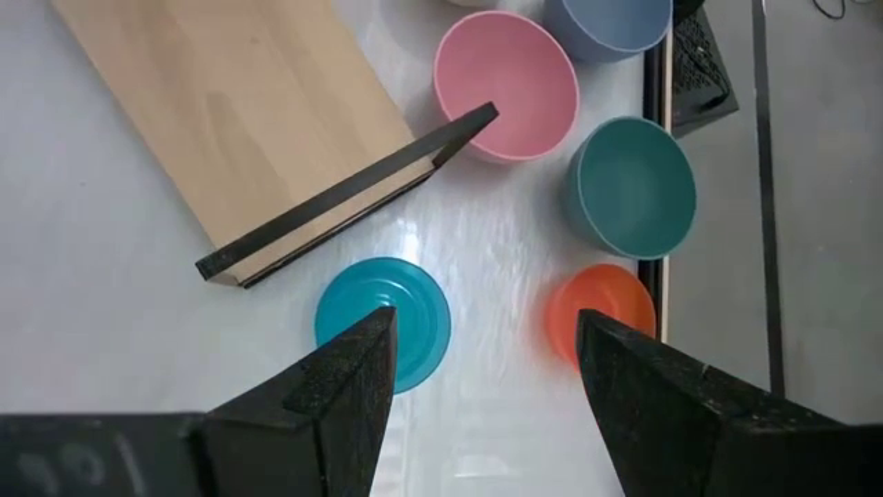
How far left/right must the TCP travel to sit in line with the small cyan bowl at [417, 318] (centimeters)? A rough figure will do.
Left by 4cm.

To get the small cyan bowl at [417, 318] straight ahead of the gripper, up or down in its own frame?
Down.

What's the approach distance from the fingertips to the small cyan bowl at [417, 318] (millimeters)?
~294mm.

